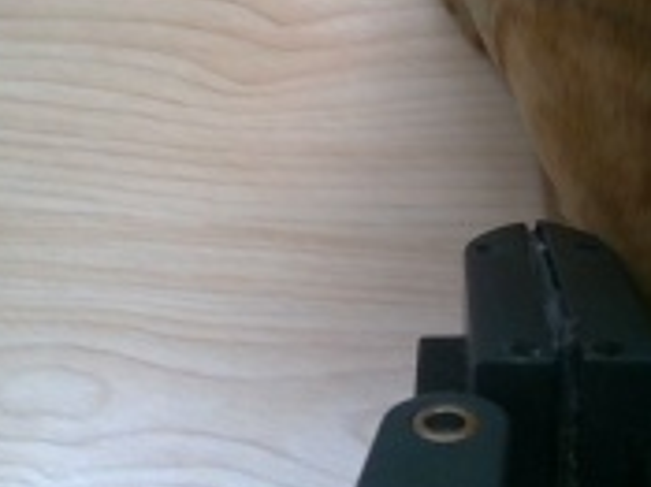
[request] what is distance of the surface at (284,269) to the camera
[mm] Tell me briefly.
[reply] The surface at (284,269) sits 187 mm from the camera.
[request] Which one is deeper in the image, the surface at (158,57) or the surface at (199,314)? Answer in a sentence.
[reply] Between the surface at (199,314) and the surface at (158,57), the more distant from the lens is the surface at (158,57).
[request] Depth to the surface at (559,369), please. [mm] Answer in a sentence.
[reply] The distance from the camera to the surface at (559,369) is 76 mm.
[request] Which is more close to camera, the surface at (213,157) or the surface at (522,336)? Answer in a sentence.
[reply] Of the surface at (213,157) and the surface at (522,336), the one in front from the camera's view is the surface at (522,336).
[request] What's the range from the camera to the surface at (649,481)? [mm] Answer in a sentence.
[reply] The z-distance from the camera to the surface at (649,481) is 73 mm.
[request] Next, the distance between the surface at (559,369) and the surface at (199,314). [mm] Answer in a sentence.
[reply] The 3D distance between the surface at (559,369) and the surface at (199,314) comes to 119 mm.
